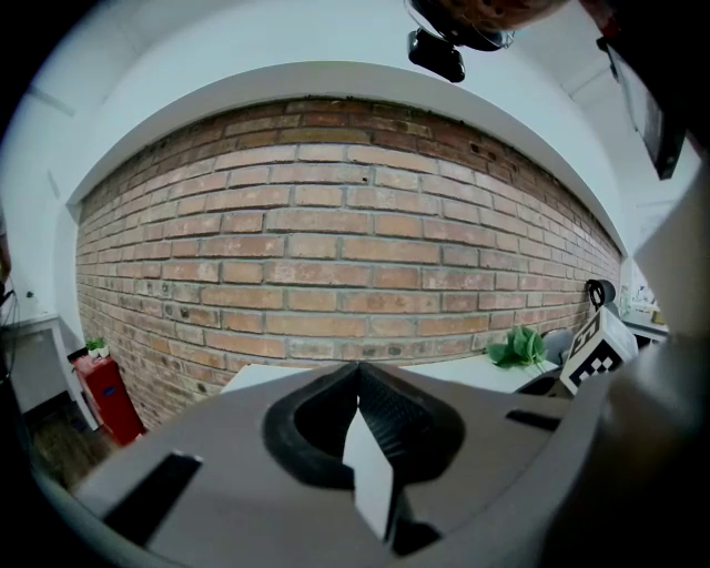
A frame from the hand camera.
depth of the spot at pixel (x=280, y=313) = 0.353 metres
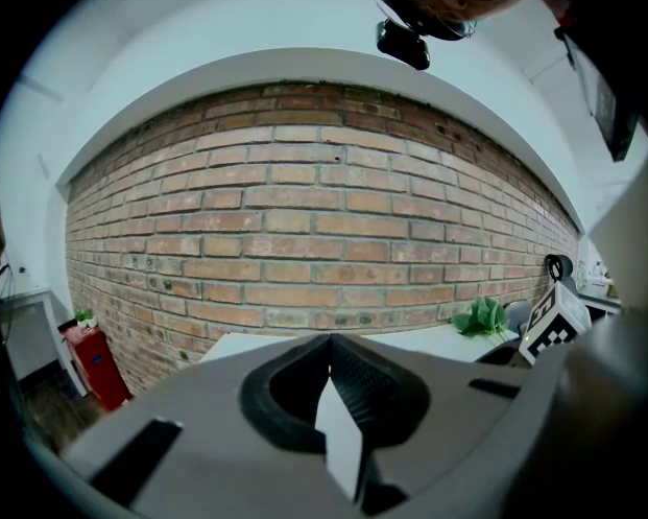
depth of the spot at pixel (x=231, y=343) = 0.304 metres
